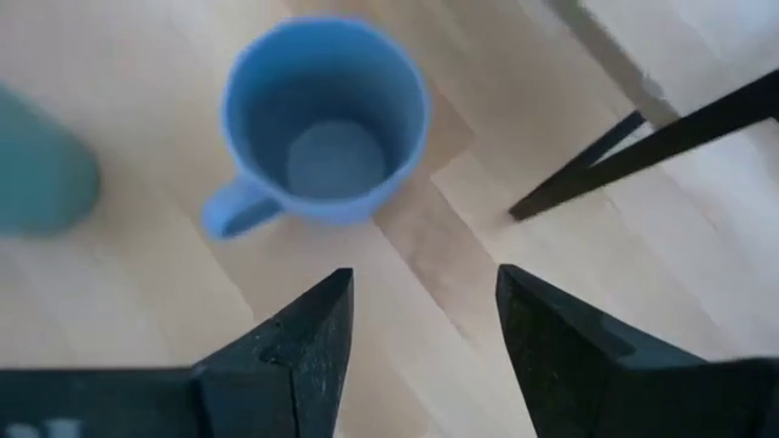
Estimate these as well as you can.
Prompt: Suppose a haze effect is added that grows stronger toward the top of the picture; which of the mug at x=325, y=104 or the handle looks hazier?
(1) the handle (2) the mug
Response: (2)

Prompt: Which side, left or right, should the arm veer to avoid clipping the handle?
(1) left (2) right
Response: (2)

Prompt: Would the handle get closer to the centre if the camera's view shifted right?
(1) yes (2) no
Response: (2)

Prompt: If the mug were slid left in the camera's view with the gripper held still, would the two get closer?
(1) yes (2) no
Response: (2)

